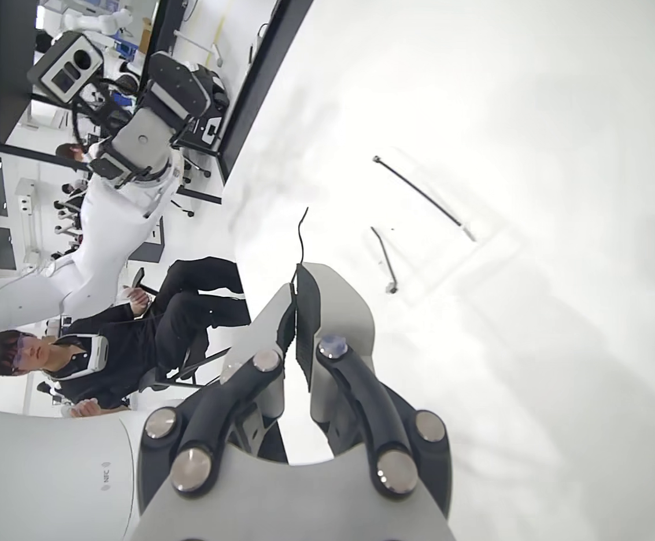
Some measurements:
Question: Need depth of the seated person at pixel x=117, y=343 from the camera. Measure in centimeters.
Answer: From the viewpoint of this photo, the seated person at pixel x=117, y=343 is 112 cm away.

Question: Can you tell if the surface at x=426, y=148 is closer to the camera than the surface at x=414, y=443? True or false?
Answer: False.

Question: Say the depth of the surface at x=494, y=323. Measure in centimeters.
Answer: From the viewpoint of this photo, the surface at x=494, y=323 is 20 cm away.

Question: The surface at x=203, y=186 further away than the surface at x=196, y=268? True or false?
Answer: True.

